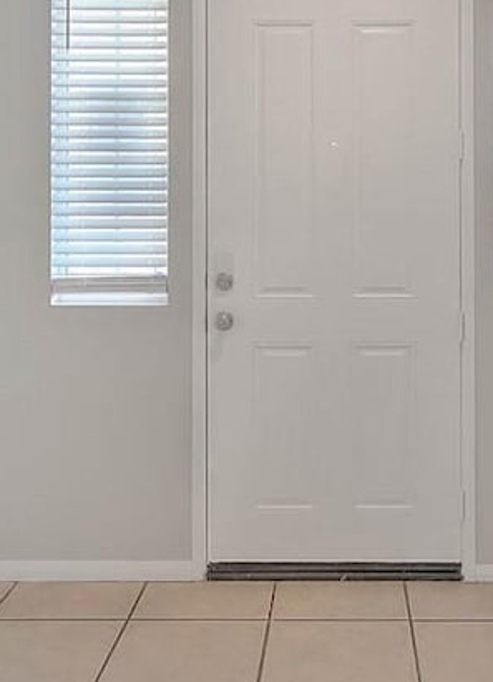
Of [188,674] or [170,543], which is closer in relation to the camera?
[188,674]

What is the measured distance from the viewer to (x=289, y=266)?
3170mm

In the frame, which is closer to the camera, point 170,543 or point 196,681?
point 196,681

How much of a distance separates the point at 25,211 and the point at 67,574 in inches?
50.4

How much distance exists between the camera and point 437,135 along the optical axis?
120 inches

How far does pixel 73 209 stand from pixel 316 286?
895 mm

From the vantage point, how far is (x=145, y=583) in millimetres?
3326

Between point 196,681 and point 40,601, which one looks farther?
point 40,601

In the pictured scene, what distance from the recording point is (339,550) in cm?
327

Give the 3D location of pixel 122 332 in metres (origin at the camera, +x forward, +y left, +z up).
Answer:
(3.26, 0.43, 0.04)

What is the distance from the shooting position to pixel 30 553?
3377 millimetres

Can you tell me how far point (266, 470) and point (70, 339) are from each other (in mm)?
827

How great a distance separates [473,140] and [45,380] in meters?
1.72

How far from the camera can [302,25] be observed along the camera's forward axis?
305cm

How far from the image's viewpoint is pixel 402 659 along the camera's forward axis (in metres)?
2.72

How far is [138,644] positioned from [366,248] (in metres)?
1.45

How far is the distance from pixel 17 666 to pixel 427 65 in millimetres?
2272

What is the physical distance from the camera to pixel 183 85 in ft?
10.2

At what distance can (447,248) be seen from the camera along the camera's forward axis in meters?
3.10

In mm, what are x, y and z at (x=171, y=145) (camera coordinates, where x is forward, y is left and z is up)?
(3161, 261, 690)

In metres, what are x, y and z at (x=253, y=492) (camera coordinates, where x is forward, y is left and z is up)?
(3.28, -0.03, -0.52)
